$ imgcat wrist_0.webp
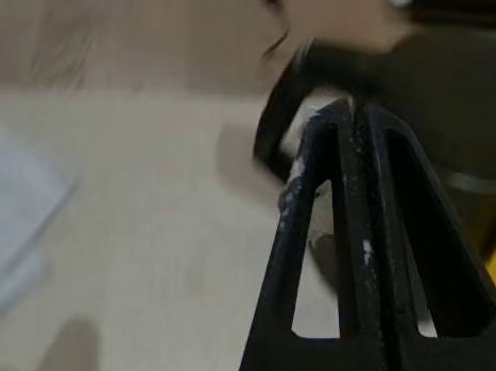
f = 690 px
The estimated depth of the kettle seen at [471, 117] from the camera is 37.4 cm.
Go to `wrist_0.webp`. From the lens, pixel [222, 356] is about 48.0 cm away.
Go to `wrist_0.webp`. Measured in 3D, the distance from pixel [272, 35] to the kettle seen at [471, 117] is 150.5 cm.
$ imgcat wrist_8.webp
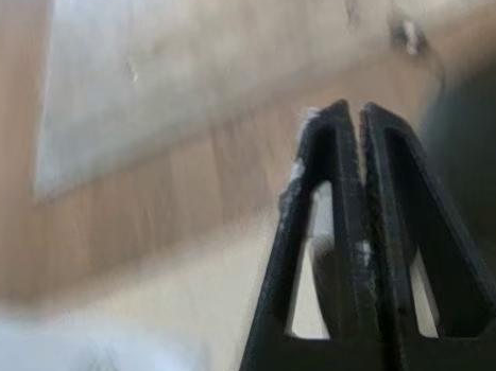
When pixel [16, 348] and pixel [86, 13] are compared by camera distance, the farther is pixel [86, 13].
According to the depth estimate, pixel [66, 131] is 220.4 cm from the camera.
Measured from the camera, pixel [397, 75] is 175.5 cm away.
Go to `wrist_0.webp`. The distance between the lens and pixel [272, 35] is 183.2 cm.
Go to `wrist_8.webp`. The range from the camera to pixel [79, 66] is 240.2 cm.
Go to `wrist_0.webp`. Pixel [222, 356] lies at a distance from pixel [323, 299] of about 8.7 cm.
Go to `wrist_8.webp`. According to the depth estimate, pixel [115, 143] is 207.3 cm from the camera.
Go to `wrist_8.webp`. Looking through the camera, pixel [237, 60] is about 206.8 cm away.
